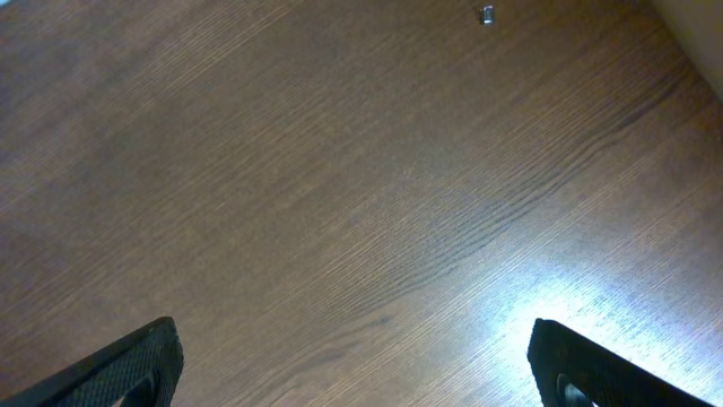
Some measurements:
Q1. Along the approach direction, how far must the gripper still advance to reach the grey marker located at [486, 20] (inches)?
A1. 12.1in.

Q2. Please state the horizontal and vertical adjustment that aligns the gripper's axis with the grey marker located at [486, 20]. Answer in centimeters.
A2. Right: 11.7cm, up: 8.4cm.

